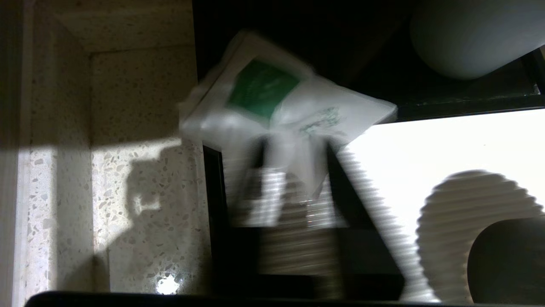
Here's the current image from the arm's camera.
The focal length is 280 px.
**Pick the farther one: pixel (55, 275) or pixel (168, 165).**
pixel (168, 165)

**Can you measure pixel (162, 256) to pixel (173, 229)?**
0.019 m

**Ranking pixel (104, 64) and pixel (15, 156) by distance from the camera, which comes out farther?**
pixel (104, 64)

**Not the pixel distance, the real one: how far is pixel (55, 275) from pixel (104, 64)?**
0.156 m

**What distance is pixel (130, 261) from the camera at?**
0.186 m

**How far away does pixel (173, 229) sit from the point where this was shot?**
0.194 m

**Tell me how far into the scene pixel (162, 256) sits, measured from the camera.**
0.189 m

